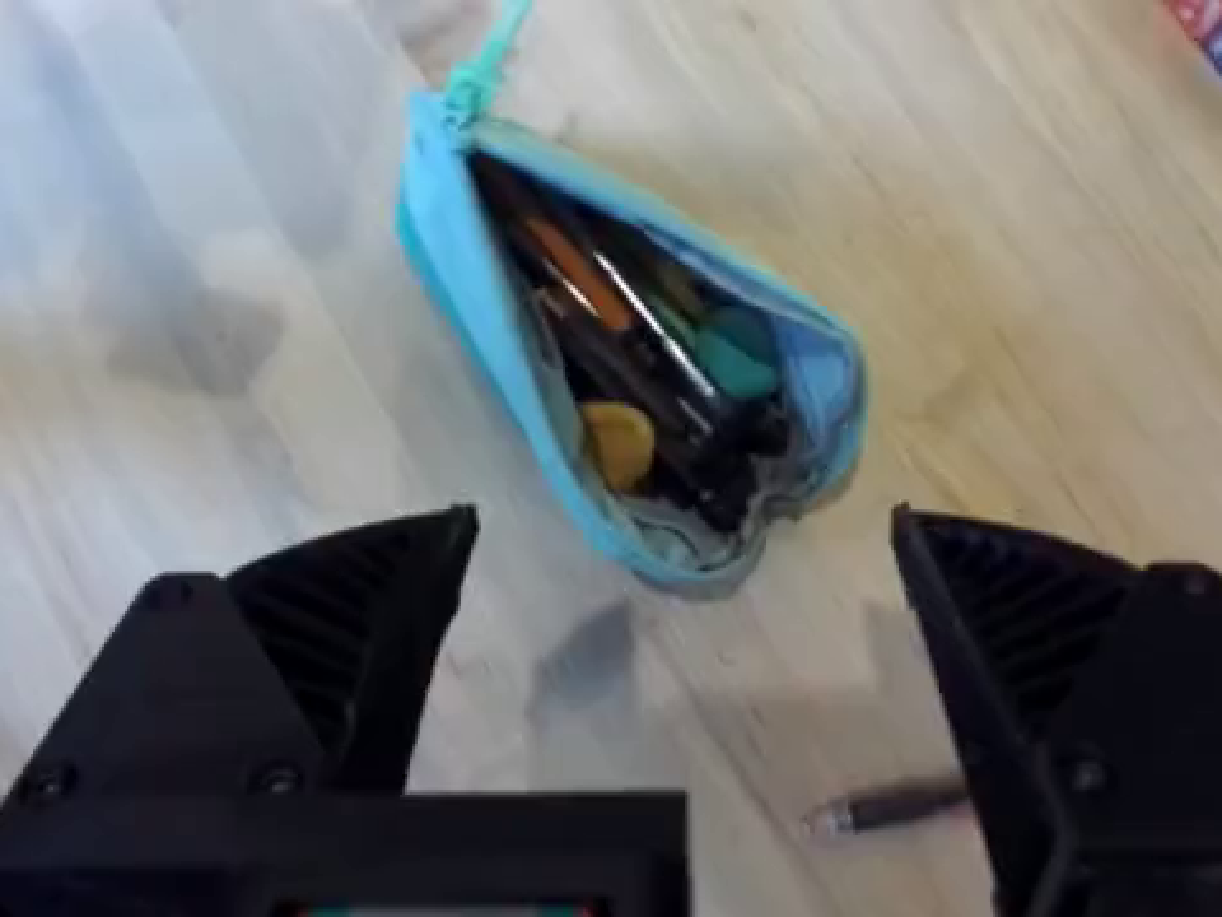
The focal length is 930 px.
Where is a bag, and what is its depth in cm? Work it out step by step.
Pixel: (655, 536)
Edge pixels: (410, 119), (796, 514)
Size in the image = √((796 − 410)² + (514 − 119)²) = 552 px
Physical size ≈ 21.7 cm
Distance = focal length × physical size / size in the image = 930 × 21.7 / 552 = 36.6 cm
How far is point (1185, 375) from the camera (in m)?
0.408
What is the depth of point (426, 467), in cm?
40.8
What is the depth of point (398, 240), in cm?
42.8
